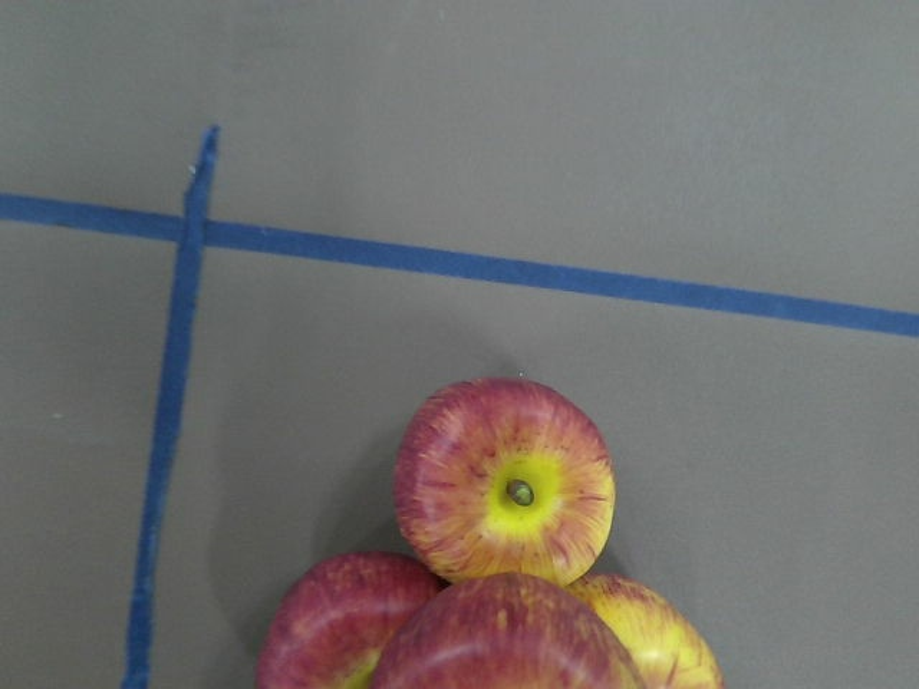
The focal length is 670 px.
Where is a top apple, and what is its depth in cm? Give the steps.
Position in the image: (506, 487)
Edge pixels: (395, 476), (614, 484)
Apparent size = √((614 − 395)² + (484 − 476)²) = 219 px
Actual size ≈ 6.7 cm
Depth = focal length × actual size ÷ apparent size = 670 × 6.7 ÷ 219 = 20.5 cm
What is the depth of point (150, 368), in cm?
24.7
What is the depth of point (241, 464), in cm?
24.8
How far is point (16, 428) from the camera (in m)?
0.244
